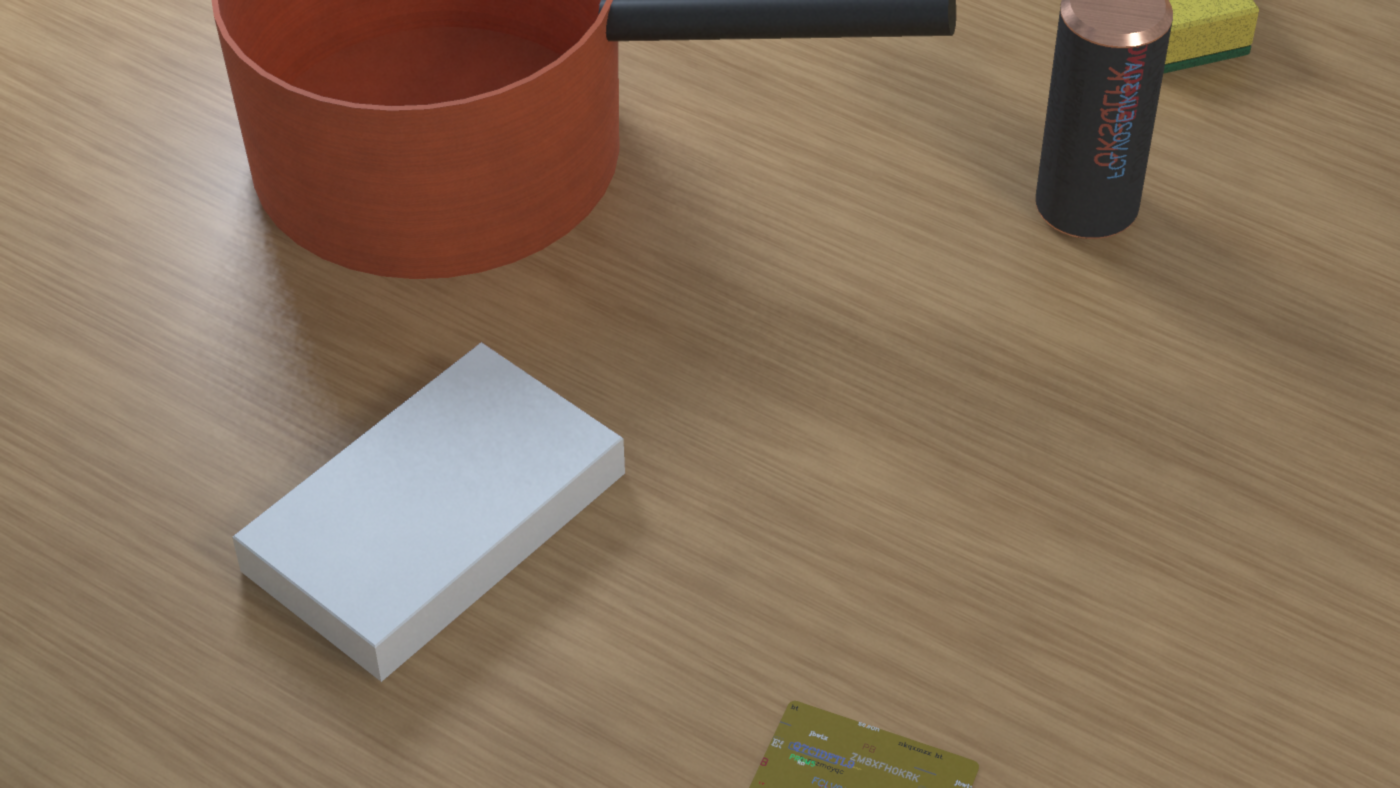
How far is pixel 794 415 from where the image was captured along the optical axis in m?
1.156

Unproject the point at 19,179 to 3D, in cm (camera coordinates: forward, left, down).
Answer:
(126.8, 35.5, -11.2)

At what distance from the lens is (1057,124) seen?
1188 millimetres

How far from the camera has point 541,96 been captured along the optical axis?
1156 millimetres

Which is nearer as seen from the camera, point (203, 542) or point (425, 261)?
point (203, 542)

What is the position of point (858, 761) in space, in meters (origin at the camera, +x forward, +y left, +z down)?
(1.025, -0.067, 0.155)

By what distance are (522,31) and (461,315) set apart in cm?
20.7

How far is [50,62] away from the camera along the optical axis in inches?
52.38

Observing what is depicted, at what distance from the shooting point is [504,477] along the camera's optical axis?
109.7 centimetres

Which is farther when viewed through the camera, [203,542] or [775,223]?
[775,223]

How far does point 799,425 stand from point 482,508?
163 mm

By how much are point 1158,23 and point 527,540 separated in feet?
1.249

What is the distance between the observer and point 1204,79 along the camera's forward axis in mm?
1314

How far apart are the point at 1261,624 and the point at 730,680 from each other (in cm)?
23.6

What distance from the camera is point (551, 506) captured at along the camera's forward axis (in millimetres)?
1093

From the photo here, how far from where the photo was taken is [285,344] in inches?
46.80

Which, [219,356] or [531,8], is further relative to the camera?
[531,8]
